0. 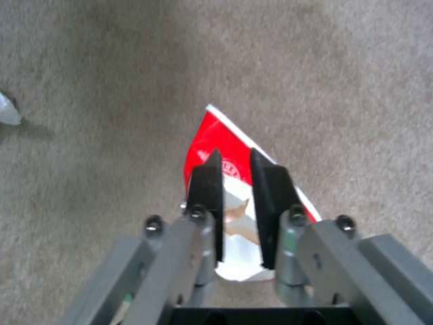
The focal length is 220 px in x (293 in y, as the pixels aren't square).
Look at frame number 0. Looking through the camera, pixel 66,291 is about twenty-two centimetres away.
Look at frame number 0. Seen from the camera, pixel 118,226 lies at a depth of twenty-three centimetres.
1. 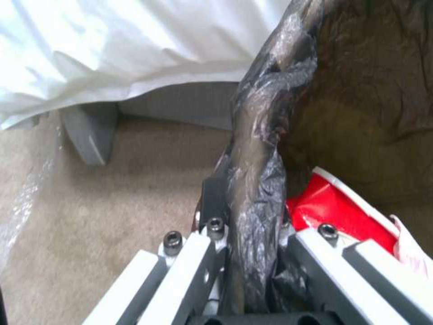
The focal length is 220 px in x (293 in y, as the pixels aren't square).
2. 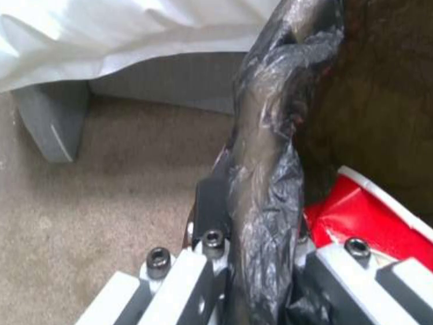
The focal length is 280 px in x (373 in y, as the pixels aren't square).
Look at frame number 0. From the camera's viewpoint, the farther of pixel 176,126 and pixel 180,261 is pixel 176,126.
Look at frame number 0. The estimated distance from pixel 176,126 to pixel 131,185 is seven centimetres.
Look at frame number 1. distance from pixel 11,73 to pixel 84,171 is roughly twenty-two centimetres
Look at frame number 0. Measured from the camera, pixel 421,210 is twenty-seven centimetres away.
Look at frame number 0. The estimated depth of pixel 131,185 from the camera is twenty-four centimetres.
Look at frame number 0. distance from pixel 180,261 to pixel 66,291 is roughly twenty-two centimetres
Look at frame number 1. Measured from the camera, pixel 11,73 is twenty-six centimetres away.
